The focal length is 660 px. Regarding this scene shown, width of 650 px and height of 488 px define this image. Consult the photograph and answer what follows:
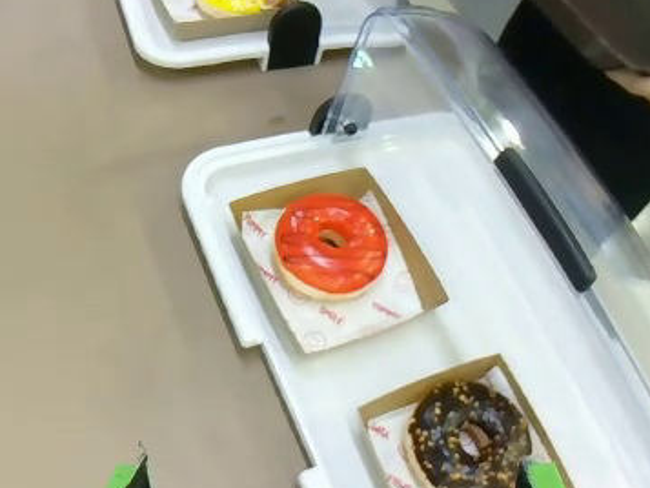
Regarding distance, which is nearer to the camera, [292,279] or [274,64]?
[292,279]

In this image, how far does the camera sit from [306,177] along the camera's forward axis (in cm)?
56.6

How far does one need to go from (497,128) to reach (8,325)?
376mm

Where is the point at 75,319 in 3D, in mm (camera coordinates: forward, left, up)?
(467, 187, -55)

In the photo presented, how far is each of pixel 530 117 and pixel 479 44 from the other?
0.07m

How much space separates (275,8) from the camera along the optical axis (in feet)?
2.20

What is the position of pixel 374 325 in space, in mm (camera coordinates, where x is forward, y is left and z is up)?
(508, -38, -63)

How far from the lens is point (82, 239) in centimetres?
50.6

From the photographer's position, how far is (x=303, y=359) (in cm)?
47.8

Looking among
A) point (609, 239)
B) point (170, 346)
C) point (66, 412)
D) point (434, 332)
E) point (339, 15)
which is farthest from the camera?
point (339, 15)

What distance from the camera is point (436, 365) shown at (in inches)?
19.79

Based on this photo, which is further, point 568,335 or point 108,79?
point 108,79

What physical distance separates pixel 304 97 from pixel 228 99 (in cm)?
7.6

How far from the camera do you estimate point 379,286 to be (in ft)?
1.72

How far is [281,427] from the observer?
1.491 ft

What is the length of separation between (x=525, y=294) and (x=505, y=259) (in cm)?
3.7

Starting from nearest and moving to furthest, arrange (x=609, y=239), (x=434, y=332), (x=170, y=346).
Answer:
(x=609, y=239) → (x=170, y=346) → (x=434, y=332)

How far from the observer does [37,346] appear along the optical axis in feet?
1.47

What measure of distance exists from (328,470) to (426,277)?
17.7 cm

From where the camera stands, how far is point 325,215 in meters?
0.52

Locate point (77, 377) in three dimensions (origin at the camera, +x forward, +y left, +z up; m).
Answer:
(0.442, 0.178, -0.094)

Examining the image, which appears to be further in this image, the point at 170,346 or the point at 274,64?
the point at 274,64

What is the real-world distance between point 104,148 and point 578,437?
475 mm
